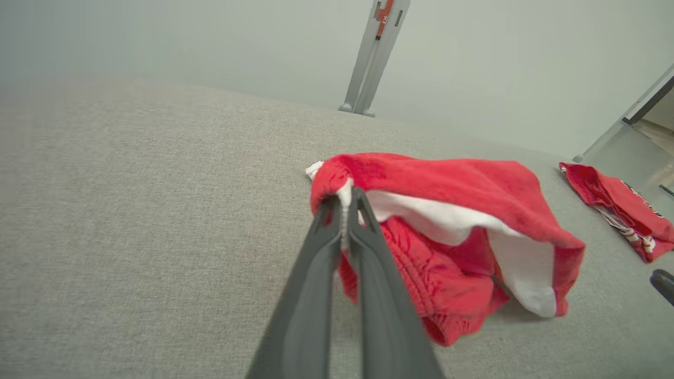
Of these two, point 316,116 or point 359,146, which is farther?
point 316,116

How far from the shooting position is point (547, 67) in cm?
72.2

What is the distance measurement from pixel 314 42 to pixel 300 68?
73 mm

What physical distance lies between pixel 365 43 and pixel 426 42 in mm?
155

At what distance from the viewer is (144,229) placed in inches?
7.86

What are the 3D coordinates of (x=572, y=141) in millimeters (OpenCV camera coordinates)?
(884, -143, 934)

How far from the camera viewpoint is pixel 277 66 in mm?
663

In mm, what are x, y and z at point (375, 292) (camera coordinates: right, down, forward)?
(10, 28, 63)

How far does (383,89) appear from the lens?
2.390 feet

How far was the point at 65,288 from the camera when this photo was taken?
159mm

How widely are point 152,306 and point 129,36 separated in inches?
27.15

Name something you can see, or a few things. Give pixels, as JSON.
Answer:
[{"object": "garment", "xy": [447, 210]}]

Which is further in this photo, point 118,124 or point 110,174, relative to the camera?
point 118,124

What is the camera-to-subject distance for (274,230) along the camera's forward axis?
0.748ft

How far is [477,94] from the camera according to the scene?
0.763 metres

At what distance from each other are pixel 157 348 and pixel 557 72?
1052 mm

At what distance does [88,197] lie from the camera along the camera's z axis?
0.208 m

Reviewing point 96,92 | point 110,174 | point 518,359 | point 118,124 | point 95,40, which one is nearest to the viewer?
point 518,359
